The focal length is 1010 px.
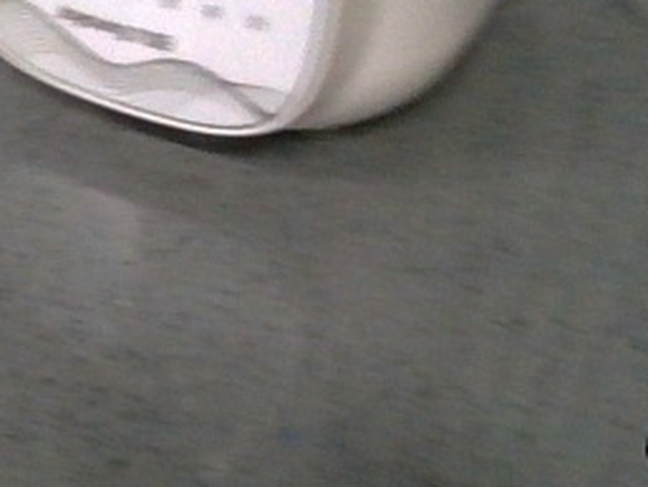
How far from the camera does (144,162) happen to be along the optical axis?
1.218 ft

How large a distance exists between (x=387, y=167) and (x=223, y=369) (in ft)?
0.37

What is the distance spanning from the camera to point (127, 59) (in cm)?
34.0

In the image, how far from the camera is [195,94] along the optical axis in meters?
0.34

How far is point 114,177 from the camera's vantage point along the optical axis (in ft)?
1.19

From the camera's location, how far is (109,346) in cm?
30.8

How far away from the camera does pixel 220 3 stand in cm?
31.2

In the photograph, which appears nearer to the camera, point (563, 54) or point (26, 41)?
point (26, 41)

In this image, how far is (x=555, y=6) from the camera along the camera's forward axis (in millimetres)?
469

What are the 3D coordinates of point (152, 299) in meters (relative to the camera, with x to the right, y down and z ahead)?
(-0.056, 0.018, 0.324)

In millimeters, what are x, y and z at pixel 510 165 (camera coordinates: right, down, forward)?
(67, -29, 388)

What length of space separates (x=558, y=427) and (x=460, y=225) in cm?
8.4

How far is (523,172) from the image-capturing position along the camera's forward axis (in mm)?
384

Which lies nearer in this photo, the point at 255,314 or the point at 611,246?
the point at 255,314

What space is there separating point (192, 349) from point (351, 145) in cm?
11.6

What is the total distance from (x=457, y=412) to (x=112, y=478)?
0.10m

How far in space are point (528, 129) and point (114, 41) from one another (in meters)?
0.17

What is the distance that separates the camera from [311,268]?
34.0 cm

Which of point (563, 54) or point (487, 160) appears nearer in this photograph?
point (487, 160)

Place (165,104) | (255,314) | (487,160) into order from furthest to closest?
(487,160), (165,104), (255,314)

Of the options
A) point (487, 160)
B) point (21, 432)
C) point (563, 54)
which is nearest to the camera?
point (21, 432)

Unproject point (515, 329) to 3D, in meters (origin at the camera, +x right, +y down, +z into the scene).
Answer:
(0.058, 0.026, 0.329)

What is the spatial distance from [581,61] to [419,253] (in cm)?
14.1
